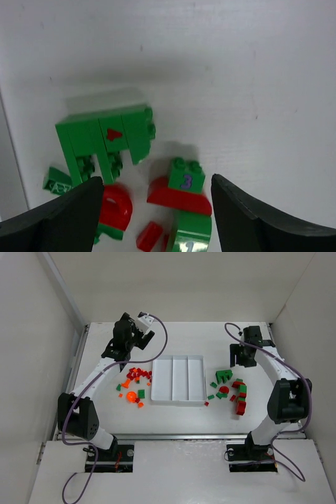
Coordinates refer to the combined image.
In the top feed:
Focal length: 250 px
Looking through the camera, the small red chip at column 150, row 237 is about 11 inches away.
